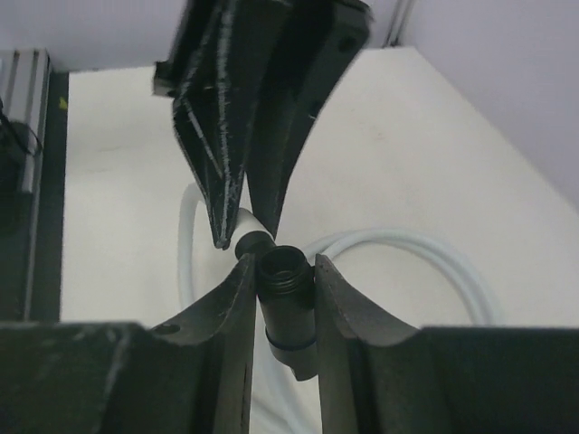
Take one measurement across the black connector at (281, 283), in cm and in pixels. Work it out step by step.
Actual size ≈ 7.3 cm
Edges: (263, 232), (315, 374)
Apparent size = √((315 − 263)² + (374 − 232)²) = 151 px
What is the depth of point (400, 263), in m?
0.441
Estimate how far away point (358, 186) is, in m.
0.513
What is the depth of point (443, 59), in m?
0.724
